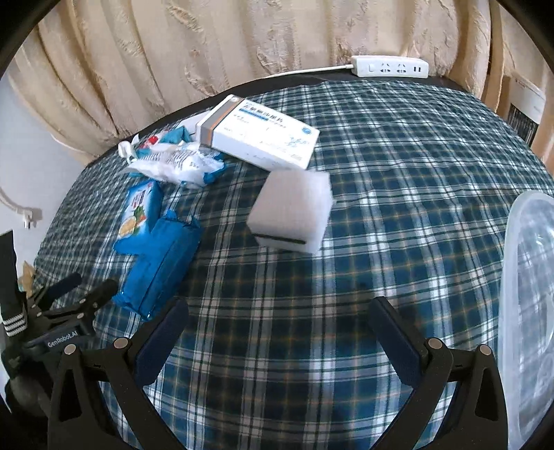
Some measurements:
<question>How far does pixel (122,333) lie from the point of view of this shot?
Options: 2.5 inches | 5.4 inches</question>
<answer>5.4 inches</answer>
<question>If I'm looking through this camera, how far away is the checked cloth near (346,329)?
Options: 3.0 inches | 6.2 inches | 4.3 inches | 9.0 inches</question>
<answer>4.3 inches</answer>
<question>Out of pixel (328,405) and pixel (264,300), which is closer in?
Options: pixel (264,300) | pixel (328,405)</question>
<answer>pixel (328,405)</answer>
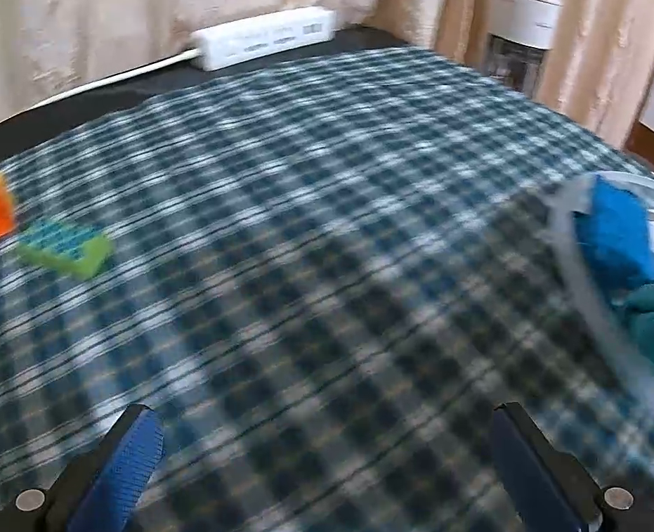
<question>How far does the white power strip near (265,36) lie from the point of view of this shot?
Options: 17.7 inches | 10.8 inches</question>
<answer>17.7 inches</answer>
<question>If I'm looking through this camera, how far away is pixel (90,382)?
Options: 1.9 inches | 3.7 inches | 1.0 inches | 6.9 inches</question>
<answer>6.9 inches</answer>
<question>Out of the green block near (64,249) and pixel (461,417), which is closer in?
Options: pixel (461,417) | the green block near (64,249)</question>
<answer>pixel (461,417)</answer>
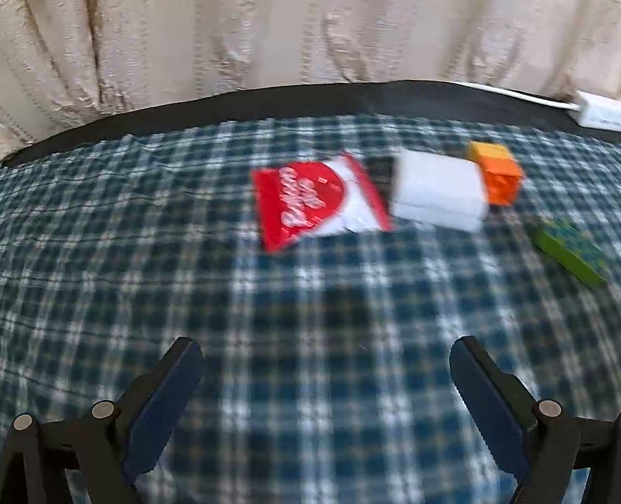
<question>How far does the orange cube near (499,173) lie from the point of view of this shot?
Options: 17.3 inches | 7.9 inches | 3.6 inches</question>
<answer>7.9 inches</answer>
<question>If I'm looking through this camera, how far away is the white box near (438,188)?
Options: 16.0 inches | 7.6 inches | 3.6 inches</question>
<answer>7.6 inches</answer>
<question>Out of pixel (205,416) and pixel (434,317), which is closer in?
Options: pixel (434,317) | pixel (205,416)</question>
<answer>pixel (205,416)</answer>
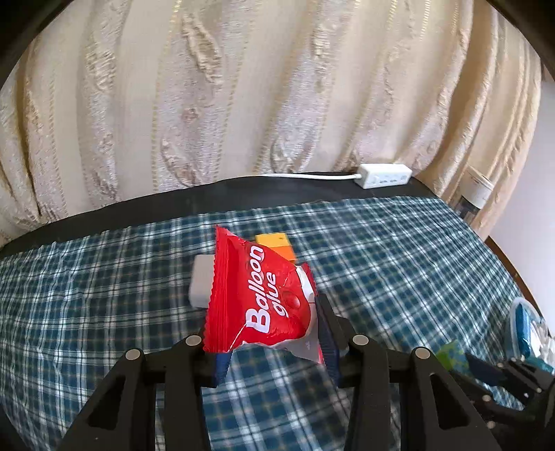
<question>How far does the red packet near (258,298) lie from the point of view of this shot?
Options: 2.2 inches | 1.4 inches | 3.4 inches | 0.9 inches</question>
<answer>3.4 inches</answer>
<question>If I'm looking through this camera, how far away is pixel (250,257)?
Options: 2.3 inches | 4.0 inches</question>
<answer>4.0 inches</answer>
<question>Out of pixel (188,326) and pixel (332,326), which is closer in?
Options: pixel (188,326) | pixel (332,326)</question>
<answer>pixel (332,326)</answer>
